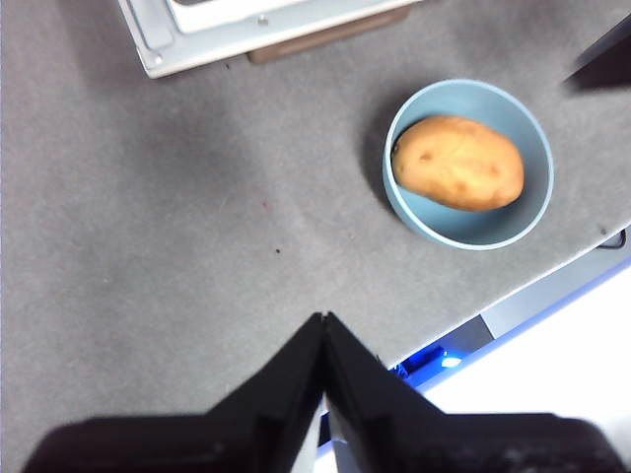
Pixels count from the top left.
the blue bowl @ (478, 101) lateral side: Right.
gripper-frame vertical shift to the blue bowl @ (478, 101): Up: 0.050 m.
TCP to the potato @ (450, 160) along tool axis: 0.197 m.
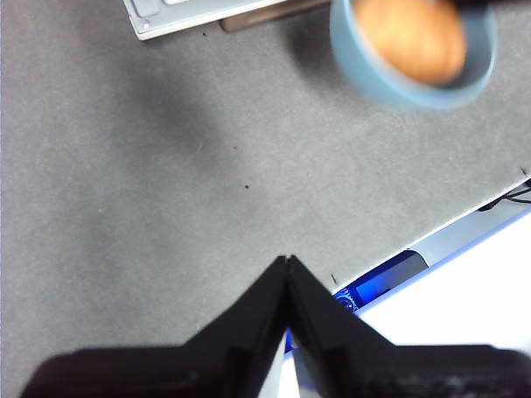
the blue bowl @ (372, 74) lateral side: Right.
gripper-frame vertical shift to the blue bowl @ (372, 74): Up: 0.050 m.
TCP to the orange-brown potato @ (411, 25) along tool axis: 0.184 m.
